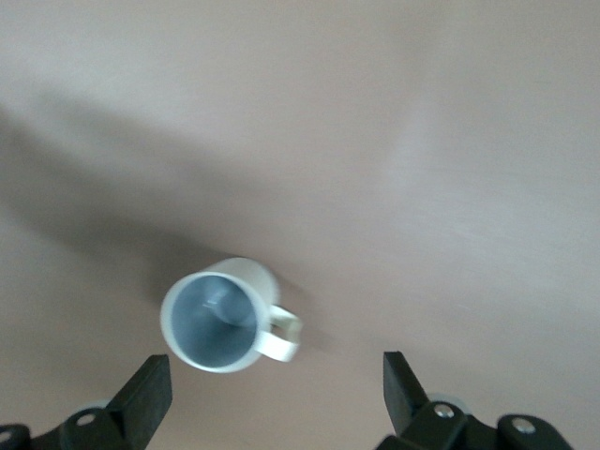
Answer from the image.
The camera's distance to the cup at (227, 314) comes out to 14.2 inches.
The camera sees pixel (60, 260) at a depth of 15.2 inches.
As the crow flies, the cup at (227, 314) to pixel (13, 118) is 12.0 inches.
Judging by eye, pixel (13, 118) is 14.8 inches from the camera.
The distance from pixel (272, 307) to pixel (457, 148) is 9.4 inches.
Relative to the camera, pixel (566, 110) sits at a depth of 13.5 inches.
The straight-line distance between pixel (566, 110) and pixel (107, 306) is 19.8 inches.
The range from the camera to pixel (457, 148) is 13.9 inches.
